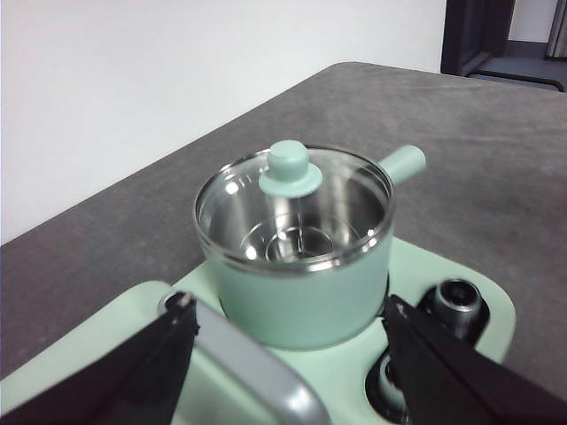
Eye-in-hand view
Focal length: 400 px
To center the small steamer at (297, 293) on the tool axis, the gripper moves 4 millimeters right and 75 millimeters down.
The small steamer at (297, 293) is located 151 millimeters from the end effector's fingertips.
